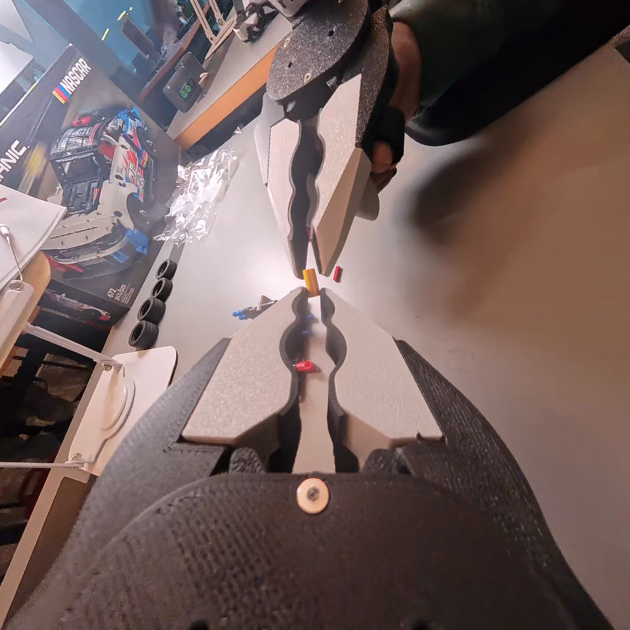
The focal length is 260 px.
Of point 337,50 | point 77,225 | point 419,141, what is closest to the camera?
point 337,50

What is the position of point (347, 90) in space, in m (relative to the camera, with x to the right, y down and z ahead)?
(0.017, -0.119, 0.140)

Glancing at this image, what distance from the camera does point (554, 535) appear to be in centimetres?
12.0

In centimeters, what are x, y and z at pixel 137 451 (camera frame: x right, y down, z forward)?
(-4.1, 3.2, 6.1)

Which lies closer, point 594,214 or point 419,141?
point 594,214

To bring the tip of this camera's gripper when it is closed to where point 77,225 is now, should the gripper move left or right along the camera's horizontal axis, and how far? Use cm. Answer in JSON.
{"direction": "left", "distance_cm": 41.3}

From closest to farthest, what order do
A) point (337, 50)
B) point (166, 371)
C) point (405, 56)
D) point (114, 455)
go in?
point (114, 455) → point (337, 50) → point (405, 56) → point (166, 371)

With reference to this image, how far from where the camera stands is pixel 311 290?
145mm

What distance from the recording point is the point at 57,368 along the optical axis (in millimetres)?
2092

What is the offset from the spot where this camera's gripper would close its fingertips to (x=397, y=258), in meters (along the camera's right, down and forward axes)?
(0.071, -0.035, 0.075)

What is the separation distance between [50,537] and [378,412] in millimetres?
539

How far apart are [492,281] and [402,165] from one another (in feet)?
0.528

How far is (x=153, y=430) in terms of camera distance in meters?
0.065

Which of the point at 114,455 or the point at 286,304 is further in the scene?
the point at 286,304

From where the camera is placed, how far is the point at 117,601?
0.038 meters

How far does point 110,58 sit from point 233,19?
1.543 ft

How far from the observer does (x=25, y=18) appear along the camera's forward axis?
42.1 centimetres

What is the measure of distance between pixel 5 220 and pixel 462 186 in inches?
20.18

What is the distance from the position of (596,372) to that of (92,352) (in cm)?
53.8

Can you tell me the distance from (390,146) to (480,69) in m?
0.170

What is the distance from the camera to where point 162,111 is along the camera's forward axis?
76.6cm

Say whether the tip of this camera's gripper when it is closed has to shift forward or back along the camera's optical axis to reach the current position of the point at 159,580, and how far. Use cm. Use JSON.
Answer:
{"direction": "back", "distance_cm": 11.2}

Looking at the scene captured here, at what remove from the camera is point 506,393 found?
15.0cm

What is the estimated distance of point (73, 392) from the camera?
1.923 m

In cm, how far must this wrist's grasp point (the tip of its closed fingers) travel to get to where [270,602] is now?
12.7

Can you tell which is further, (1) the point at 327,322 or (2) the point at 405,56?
(2) the point at 405,56

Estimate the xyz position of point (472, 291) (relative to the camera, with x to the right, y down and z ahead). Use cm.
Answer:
(10.9, -1.6, 18.2)
